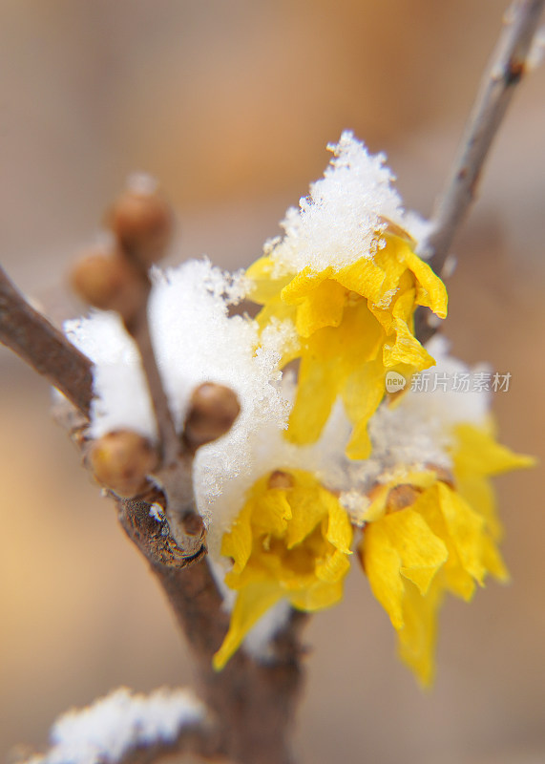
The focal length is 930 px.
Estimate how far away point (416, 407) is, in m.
0.108
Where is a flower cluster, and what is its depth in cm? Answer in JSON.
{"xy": [324, 415], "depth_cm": 9.5}
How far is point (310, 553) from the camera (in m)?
0.095
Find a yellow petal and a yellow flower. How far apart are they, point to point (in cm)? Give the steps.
Yellow petal: at (443, 533), depth ≈ 9.5 cm
Yellow flower: at (435, 541), depth ≈ 9.0 cm
Difference across the image ≈ 0.2 cm
Depth difference = 9.5 - 9.0 = 0.5 cm
Distance = √(difference across the image² + depth difference²) = √(0.2² + 0.5²) = 0.5 cm
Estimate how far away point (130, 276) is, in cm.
6.3
